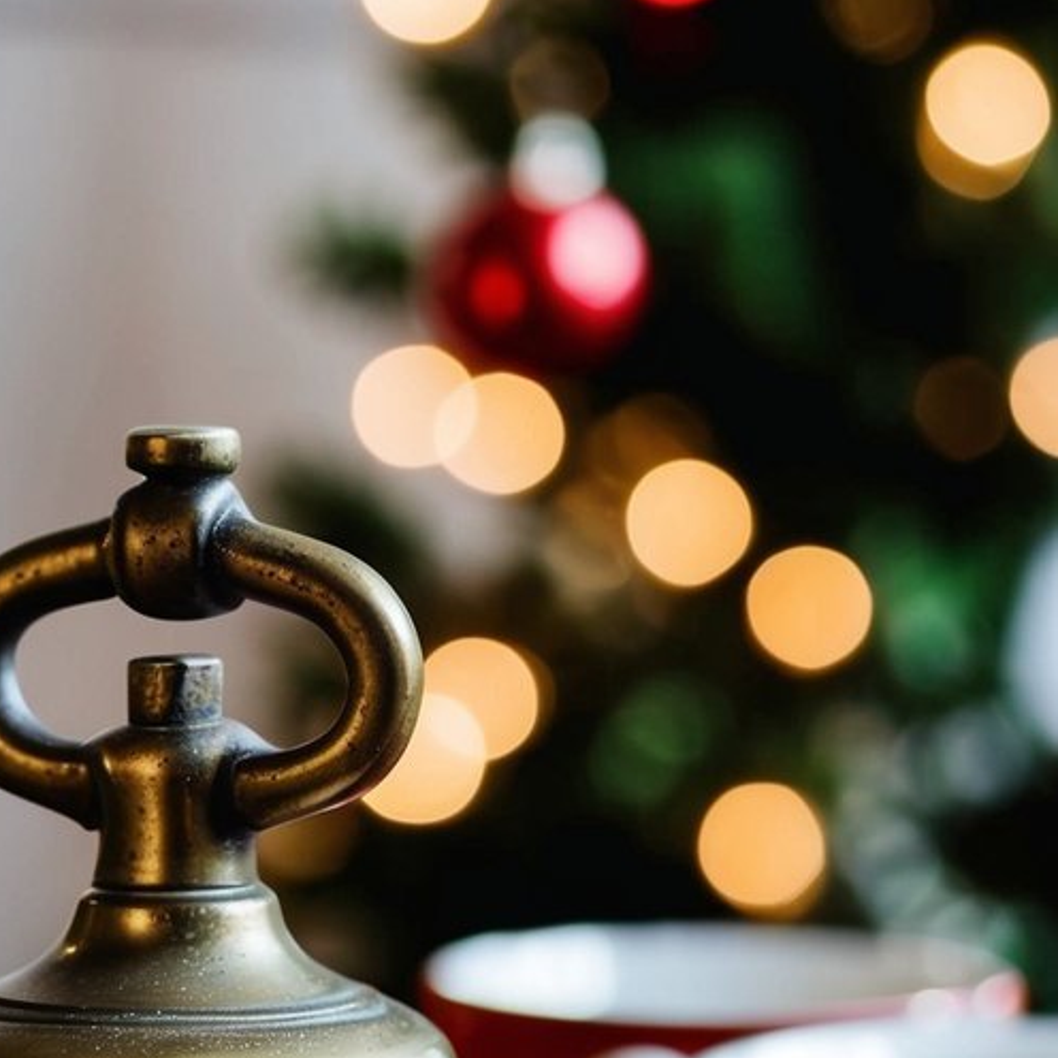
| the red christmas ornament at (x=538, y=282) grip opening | 5.1 cm. |
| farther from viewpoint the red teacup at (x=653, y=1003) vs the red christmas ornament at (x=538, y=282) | The red christmas ornament. |
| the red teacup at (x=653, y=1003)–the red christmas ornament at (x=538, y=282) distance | 28.8 cm. |
